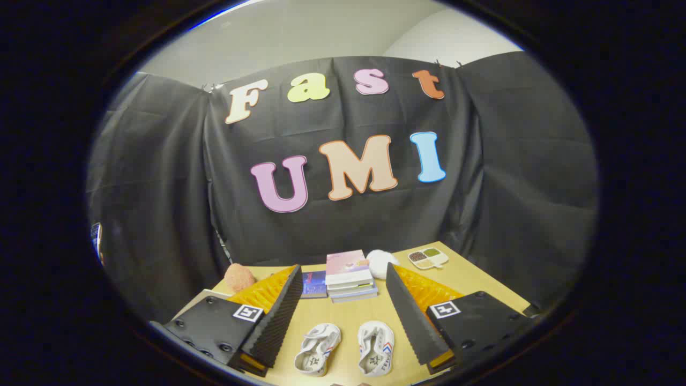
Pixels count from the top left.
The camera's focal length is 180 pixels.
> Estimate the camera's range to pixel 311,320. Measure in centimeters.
43
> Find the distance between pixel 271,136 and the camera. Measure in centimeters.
89
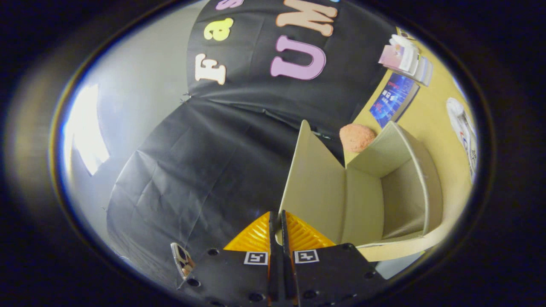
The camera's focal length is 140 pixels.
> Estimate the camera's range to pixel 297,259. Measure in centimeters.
6
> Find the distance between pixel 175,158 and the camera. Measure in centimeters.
70
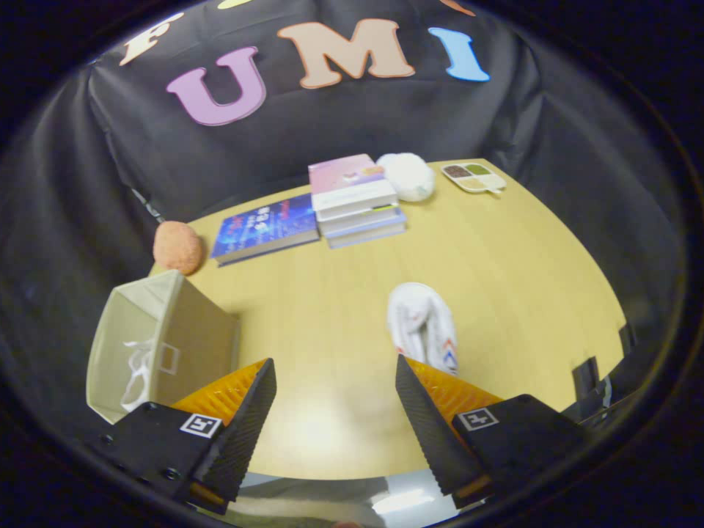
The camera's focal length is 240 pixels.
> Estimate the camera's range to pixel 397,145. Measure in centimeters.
75
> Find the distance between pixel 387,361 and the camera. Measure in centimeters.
32
